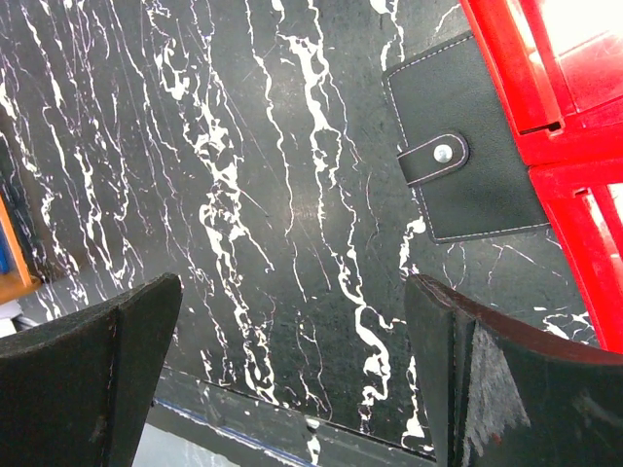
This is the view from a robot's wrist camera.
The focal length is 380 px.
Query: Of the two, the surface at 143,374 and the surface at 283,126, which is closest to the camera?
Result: surface at 143,374
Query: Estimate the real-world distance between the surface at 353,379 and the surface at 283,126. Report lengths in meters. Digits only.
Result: 0.215
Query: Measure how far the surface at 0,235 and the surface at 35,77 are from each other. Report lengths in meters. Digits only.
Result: 0.296
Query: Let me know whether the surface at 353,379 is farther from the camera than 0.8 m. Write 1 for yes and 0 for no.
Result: 0
